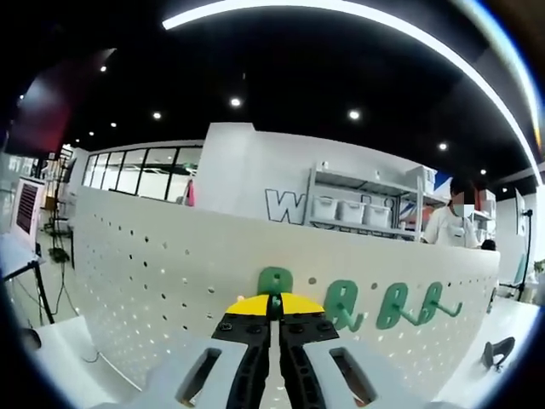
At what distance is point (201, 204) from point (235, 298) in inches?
97.69

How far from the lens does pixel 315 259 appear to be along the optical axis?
12.3 cm

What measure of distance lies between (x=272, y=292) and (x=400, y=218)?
2940mm

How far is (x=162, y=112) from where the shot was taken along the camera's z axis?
102.70 inches

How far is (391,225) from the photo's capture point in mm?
2401

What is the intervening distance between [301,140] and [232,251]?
274.3 cm

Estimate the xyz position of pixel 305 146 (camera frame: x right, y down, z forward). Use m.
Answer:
(0.458, -0.980, 2.585)

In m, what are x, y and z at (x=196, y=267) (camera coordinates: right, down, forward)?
(-0.064, 0.046, 0.132)

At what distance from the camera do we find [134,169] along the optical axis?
134.65 inches

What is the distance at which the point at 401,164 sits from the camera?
2456 millimetres

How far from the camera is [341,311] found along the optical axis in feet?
0.37

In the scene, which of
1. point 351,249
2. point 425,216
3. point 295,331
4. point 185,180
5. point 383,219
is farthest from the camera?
point 185,180

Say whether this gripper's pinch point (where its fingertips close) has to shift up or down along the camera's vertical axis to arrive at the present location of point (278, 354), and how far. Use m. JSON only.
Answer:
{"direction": "down", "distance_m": 0.065}

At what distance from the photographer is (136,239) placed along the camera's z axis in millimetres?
141

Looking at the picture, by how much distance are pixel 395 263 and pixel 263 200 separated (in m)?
2.46

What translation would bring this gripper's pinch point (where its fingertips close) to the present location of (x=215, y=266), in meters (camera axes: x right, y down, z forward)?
(-0.057, -0.012, 0.003)

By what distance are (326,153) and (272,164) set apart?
0.84 meters

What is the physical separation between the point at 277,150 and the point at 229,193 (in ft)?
3.16

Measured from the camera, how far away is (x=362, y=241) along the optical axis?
12.1 cm

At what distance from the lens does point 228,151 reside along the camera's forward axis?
2450 mm

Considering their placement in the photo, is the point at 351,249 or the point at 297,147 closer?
the point at 351,249

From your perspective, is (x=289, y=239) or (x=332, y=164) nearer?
(x=289, y=239)

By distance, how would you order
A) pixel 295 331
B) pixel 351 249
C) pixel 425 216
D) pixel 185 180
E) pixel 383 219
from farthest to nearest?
pixel 185 180
pixel 425 216
pixel 383 219
pixel 351 249
pixel 295 331

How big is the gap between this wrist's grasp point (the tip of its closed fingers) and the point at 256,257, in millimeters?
32

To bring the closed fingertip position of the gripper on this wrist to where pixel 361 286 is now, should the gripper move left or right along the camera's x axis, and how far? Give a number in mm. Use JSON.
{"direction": "right", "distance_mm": 55}

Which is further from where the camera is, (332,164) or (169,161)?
(169,161)

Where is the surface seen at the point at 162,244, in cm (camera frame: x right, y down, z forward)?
(-10.1, 3.1, 13.7)
